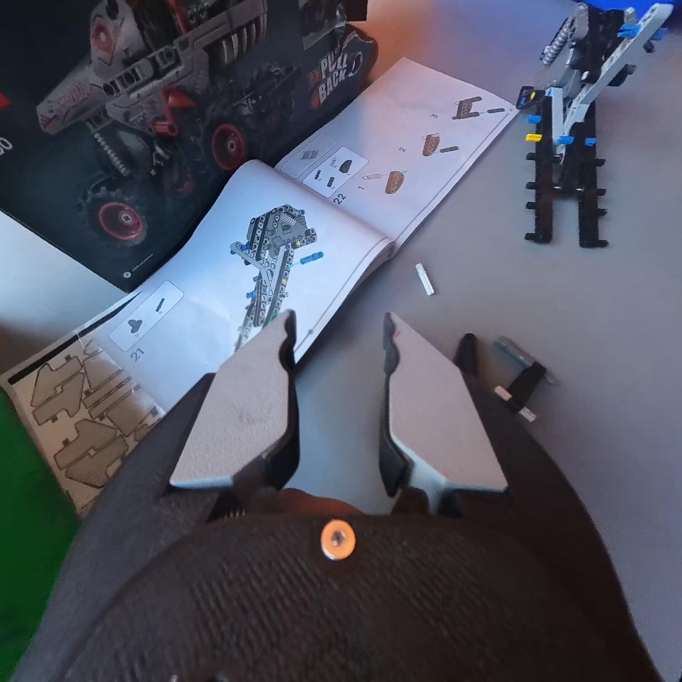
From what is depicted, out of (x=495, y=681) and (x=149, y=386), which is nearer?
(x=495, y=681)

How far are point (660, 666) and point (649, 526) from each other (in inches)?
2.27

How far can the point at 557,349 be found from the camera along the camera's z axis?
0.183 meters

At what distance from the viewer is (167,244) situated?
205mm

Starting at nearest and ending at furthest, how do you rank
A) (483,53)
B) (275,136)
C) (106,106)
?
(106,106) → (275,136) → (483,53)

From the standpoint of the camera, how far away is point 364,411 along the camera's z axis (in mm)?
175

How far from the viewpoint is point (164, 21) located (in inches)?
5.28

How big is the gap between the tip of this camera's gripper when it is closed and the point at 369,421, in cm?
6.9

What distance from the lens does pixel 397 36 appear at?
0.295 meters

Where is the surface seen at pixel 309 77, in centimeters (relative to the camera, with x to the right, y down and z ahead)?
(-2.3, -19.7, 21.3)

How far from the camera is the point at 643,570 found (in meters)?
0.145

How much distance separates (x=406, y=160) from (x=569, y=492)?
25.4 centimetres

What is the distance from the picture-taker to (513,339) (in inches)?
7.35

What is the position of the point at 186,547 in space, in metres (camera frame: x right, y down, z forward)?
(-0.027, 0.035, 0.049)

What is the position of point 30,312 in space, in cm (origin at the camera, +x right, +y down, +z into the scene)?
(-22.1, -2.1, 20.4)

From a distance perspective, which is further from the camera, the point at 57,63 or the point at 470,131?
the point at 470,131

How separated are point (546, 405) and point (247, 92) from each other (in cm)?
27.1

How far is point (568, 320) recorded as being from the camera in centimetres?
19.0

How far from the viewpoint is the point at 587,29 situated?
18.7 cm

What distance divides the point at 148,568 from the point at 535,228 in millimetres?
265

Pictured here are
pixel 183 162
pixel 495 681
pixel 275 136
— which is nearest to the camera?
pixel 495 681

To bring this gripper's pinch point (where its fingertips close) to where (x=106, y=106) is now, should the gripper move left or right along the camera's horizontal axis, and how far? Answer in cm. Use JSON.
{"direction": "left", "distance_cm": 11.2}

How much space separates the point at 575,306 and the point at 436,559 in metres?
0.212

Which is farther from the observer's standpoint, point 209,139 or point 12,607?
point 209,139

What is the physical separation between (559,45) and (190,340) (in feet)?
1.105

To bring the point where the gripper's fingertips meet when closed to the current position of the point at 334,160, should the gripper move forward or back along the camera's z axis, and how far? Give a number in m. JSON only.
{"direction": "forward", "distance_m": 0.086}

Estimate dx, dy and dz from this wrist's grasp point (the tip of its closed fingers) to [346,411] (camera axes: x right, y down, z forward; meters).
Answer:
(0.004, 0.058, 0.023)
